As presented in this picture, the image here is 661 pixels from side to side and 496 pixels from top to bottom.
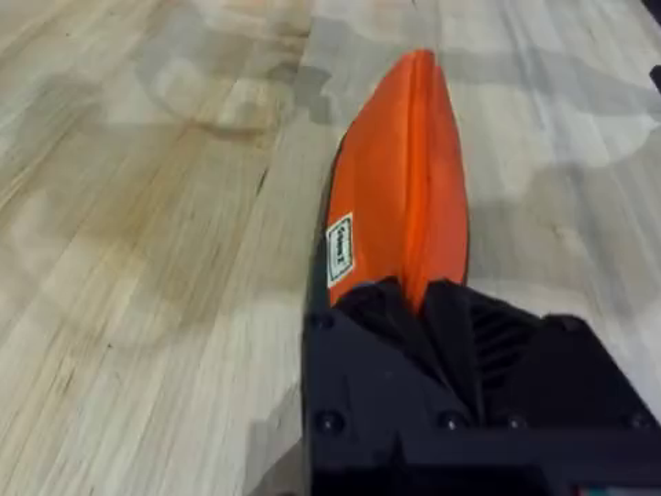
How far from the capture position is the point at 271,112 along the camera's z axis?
1.287ft

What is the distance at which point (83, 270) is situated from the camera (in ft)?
0.85

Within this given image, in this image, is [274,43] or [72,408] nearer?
[72,408]

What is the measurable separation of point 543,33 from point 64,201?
0.57 metres

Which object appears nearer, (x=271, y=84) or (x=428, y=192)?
(x=428, y=192)

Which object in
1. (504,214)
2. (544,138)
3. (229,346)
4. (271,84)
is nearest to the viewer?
(229,346)

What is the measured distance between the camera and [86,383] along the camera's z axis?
0.22 metres

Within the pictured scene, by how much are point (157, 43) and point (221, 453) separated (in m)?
0.35

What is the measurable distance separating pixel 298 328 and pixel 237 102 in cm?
20.8

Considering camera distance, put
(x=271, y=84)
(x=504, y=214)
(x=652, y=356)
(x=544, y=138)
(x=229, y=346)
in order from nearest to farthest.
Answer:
1. (x=229, y=346)
2. (x=652, y=356)
3. (x=504, y=214)
4. (x=271, y=84)
5. (x=544, y=138)

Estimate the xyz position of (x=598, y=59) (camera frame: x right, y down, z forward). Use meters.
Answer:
(0.302, -0.213, 0.594)

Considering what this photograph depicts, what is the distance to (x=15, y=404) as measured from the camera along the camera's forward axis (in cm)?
20.7

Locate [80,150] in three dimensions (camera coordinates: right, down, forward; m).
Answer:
(-0.164, -0.064, 0.319)

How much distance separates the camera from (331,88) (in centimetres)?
43.4

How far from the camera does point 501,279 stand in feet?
1.07

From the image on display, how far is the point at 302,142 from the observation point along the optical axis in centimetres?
37.5

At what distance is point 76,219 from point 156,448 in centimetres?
14.4

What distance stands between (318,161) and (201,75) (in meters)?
0.13

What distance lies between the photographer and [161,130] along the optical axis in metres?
0.35

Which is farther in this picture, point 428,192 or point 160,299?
point 160,299

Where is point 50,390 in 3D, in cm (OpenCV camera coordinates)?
(-12.5, 6.4, 21.5)

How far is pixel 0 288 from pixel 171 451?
0.12 meters

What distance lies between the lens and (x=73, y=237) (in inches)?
10.70
